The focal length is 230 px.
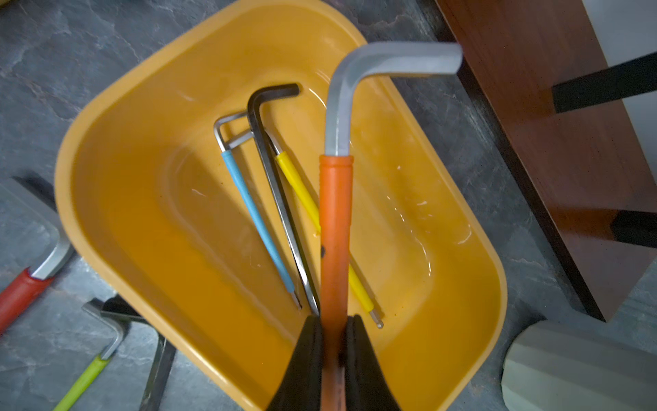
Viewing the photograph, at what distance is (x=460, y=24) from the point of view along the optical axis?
197 mm

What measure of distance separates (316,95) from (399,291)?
6.77 inches

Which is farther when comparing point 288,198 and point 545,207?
point 545,207

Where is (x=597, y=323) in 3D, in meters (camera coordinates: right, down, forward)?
(0.327, 0.139, 0.280)

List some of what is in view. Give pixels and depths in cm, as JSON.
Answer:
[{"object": "plain black key", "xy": [273, 170], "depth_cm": 16.8}, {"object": "yellow-sleeved key", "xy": [299, 185], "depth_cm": 17.4}, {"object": "orange-sleeved hex key", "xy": [336, 213], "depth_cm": 7.1}, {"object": "storage box", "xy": [117, 213], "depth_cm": 11.4}, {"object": "blue-sleeved key", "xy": [256, 220], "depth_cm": 16.8}]

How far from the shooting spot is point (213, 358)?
0.116 m

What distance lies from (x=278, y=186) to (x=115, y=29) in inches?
5.51

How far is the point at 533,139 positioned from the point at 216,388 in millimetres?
347

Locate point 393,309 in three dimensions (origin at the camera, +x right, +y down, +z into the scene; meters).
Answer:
(0.058, 0.091, 0.208)

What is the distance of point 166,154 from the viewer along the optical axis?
0.151 metres

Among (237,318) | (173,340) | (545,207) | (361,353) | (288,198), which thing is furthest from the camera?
(545,207)

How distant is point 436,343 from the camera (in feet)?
0.589

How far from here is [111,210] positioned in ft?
0.364

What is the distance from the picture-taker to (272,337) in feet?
0.559

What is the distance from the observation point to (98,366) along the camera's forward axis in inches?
5.99

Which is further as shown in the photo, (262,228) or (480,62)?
(480,62)

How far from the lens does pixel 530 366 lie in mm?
220

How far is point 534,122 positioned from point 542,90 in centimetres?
3.0
